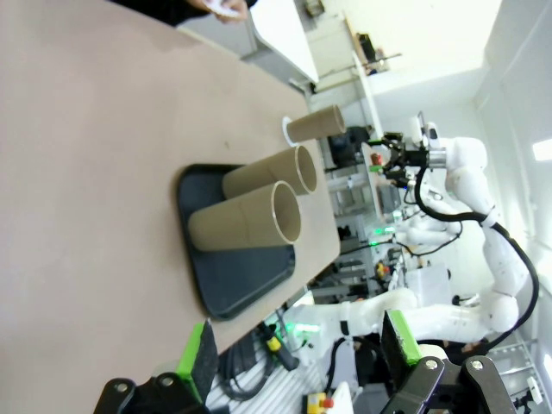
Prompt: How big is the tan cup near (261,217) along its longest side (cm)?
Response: 16.7 cm

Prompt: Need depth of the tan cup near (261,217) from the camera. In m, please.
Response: 0.391 m

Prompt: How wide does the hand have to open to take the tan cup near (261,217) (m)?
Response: 0.071 m

